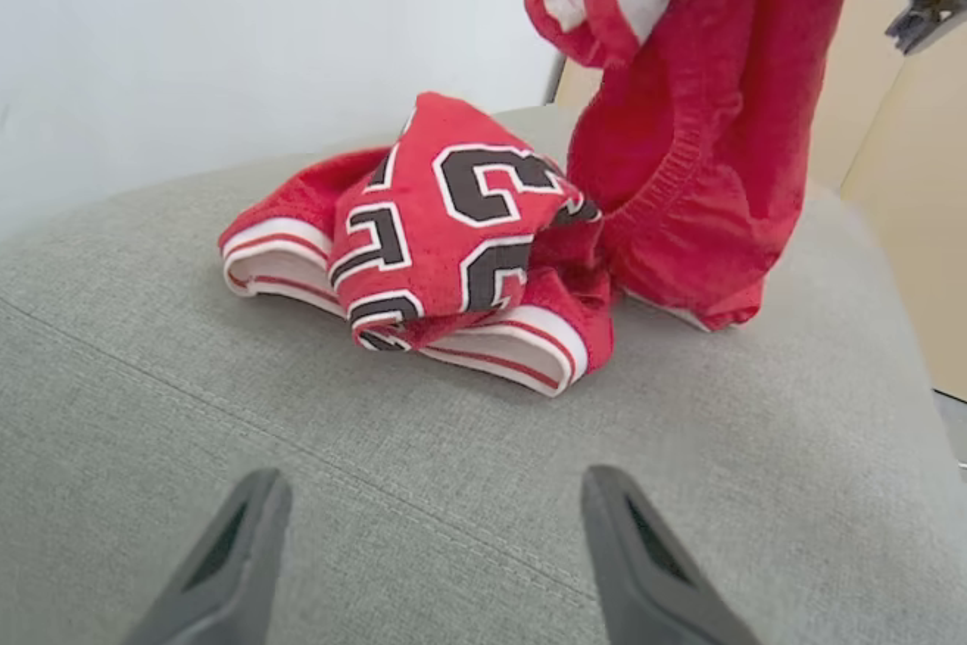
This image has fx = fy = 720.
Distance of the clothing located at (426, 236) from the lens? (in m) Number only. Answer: 0.263
